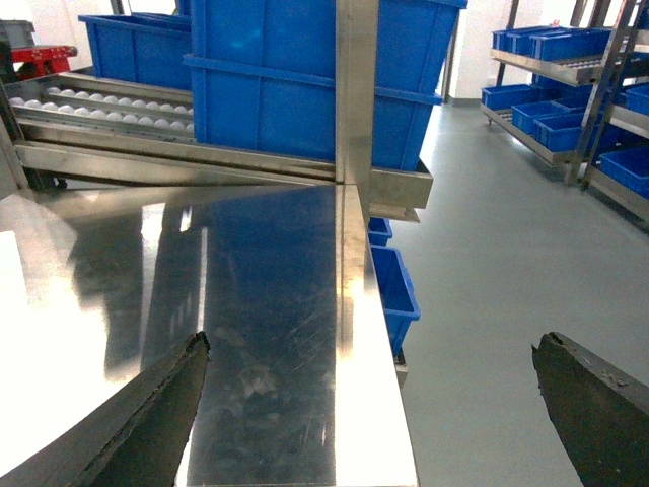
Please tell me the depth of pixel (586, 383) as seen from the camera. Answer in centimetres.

8.0 centimetres

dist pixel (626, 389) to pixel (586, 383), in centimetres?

0.6 centimetres

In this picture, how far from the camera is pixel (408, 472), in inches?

11.0 inches

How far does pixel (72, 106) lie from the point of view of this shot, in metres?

1.026 metres

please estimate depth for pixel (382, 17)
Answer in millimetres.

683 millimetres

